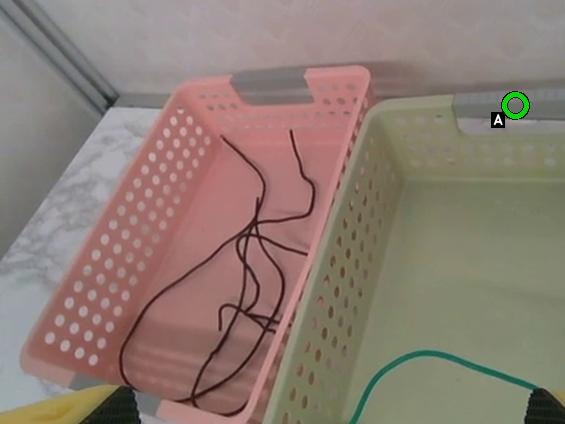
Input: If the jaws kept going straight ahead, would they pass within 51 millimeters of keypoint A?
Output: No
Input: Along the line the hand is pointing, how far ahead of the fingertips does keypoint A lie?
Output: About 292 millimeters
